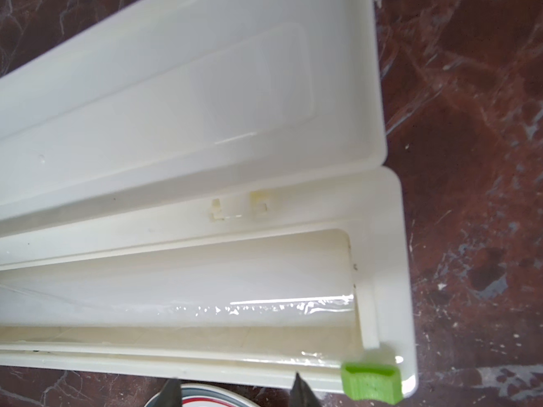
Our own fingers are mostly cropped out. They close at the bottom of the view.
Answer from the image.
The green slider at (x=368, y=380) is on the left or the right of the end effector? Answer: Right
